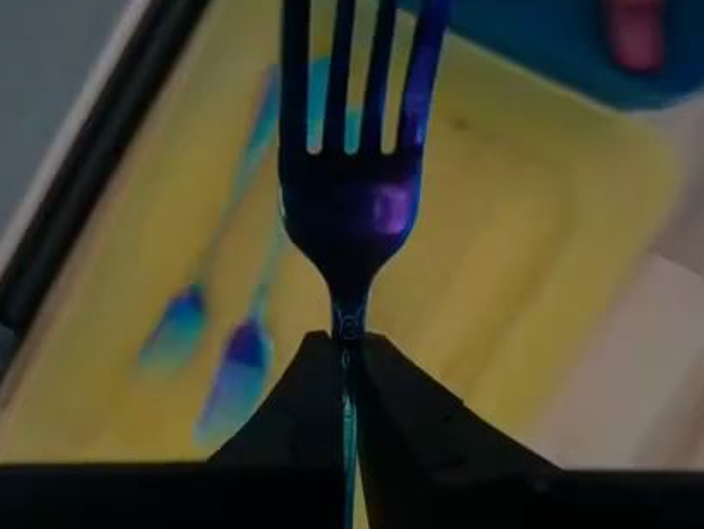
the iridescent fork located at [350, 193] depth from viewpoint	10 cm
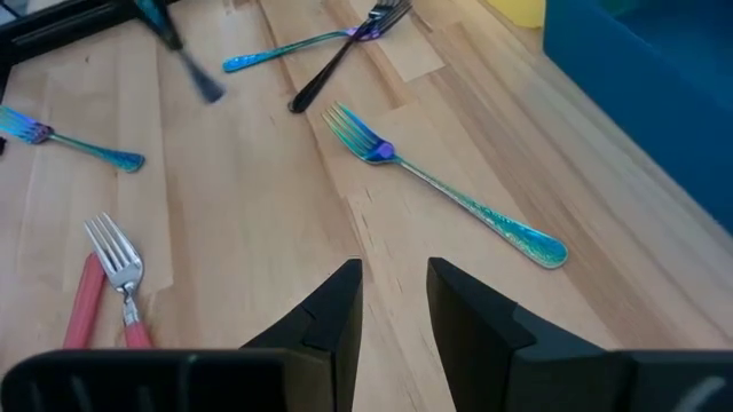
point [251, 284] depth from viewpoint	26 cm
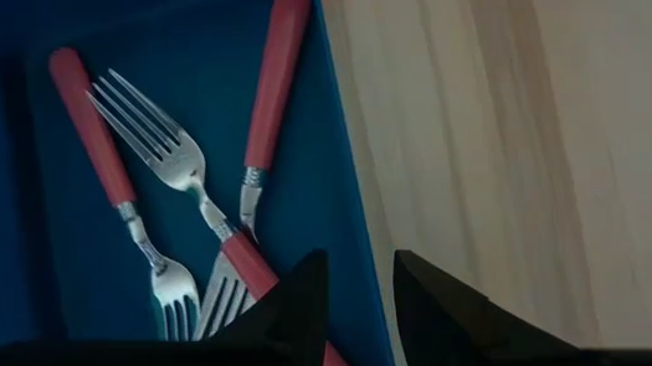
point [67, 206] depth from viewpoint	22 cm
